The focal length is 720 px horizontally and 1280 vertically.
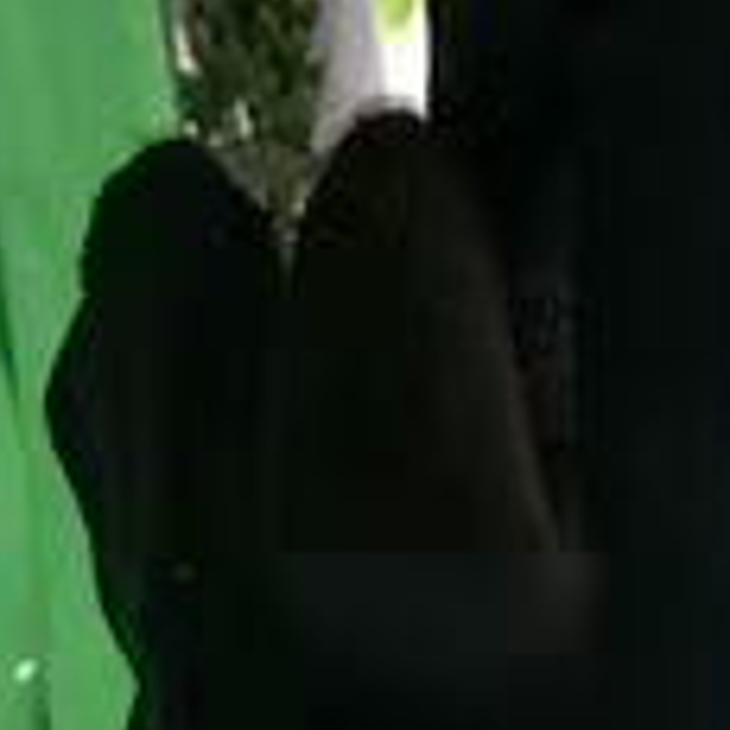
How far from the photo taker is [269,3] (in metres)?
3.090

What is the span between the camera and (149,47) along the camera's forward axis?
4.255 ft

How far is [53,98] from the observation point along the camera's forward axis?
1166 mm

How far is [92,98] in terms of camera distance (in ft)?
3.974

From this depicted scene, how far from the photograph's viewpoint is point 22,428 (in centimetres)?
115.9

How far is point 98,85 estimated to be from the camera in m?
1.222
